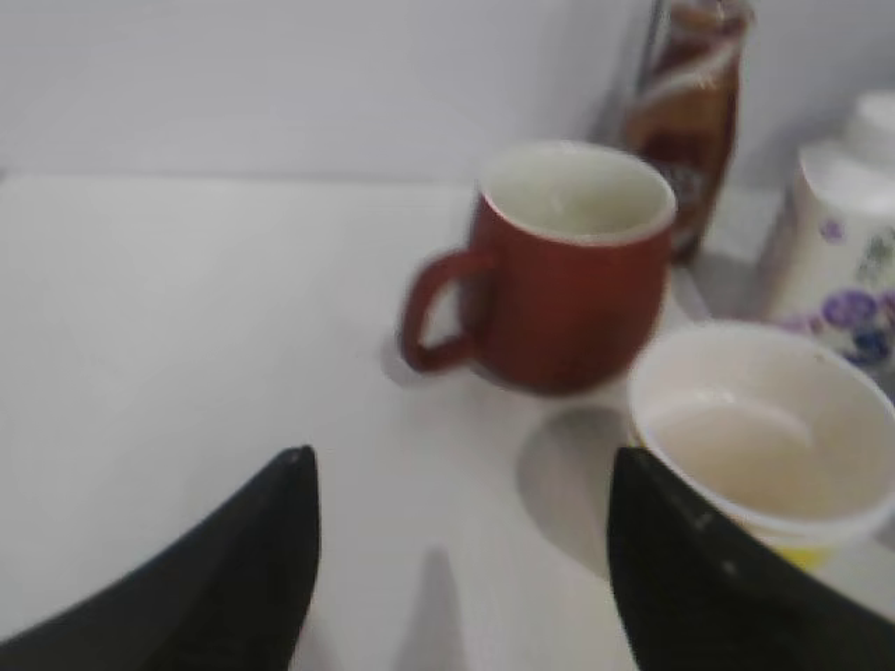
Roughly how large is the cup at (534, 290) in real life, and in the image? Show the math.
Real size ~ 10.7 cm
Edges: (519, 384), (560, 143)
Size in pixels = sqrt((560 - 519)**2 + (384 - 143)**2) = 244 px
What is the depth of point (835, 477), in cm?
19.1
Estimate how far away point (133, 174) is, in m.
0.424
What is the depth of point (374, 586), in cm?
22.8
